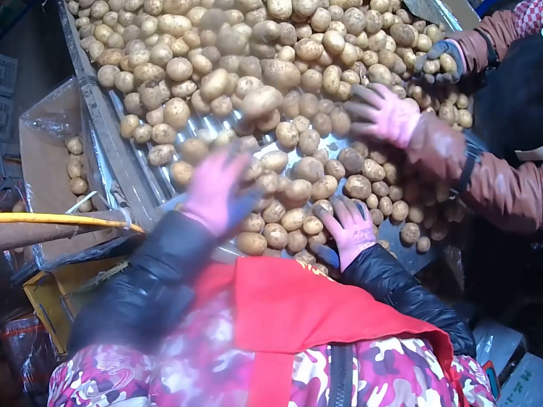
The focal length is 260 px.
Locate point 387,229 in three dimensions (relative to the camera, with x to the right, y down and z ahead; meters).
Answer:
(0.277, 0.062, 0.570)

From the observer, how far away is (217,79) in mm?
432

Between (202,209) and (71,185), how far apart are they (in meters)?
0.558

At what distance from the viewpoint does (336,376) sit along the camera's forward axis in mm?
151

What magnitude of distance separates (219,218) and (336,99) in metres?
0.342

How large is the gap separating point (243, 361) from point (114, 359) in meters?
0.145

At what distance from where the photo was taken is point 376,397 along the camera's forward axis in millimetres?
130

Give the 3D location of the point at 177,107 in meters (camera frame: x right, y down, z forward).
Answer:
(-0.172, -0.182, 0.440)

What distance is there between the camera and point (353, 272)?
46.4 centimetres

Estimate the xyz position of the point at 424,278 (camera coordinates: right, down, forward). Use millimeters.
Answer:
(515, 245, 720)

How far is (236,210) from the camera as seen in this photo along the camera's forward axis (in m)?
0.394

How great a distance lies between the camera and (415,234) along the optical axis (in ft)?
1.726

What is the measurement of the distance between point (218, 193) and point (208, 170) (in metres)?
0.046

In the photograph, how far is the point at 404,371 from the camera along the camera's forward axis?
0.145m

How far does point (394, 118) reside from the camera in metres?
0.436

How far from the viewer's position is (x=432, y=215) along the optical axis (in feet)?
1.798
